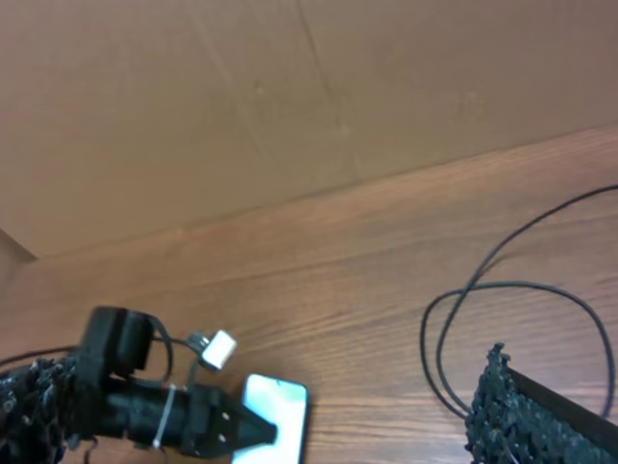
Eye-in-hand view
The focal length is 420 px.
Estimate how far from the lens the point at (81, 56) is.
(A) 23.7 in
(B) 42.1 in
A

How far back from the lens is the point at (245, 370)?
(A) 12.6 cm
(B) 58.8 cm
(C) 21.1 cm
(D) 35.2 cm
B

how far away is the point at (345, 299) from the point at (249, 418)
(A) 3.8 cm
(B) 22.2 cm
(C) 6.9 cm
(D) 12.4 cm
B

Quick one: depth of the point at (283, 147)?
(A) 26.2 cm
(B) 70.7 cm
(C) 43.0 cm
B

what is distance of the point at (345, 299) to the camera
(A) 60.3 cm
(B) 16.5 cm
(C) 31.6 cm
A

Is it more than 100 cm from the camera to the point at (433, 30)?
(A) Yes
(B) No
B

